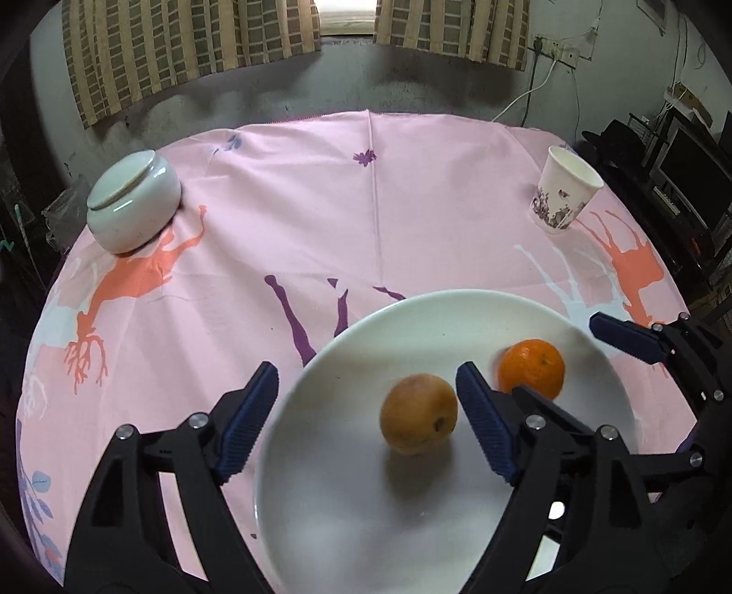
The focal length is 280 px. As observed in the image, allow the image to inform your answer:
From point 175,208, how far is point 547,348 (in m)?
0.40

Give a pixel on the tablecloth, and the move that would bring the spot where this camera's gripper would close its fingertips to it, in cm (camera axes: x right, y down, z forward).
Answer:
[320, 219], offset (-4.4, -10.4, 13.6)

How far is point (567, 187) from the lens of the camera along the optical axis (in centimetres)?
21.4

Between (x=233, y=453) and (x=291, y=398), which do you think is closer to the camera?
(x=233, y=453)

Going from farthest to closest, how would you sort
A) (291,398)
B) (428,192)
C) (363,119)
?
1. (363,119)
2. (428,192)
3. (291,398)

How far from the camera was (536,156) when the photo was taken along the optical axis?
35.3 cm

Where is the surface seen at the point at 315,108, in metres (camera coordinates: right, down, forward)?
(-0.164, -0.592, 0.774)

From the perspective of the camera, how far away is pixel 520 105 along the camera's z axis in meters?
0.73

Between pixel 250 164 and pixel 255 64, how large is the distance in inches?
20.90

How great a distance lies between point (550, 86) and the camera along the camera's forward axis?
0.65 m

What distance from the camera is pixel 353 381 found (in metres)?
0.16

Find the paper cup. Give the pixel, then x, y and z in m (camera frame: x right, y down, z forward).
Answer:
(565, 196), at (0.203, -0.095, 0.222)

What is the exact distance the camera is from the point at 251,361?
184 millimetres

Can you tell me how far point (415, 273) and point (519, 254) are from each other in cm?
11.2

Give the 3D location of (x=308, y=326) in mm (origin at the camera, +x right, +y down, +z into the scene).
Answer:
(-41, 26, 197)

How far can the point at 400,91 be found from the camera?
74.3 cm

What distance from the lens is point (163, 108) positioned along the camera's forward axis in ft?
2.06

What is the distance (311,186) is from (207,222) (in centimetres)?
12.2

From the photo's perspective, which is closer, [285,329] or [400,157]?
[285,329]
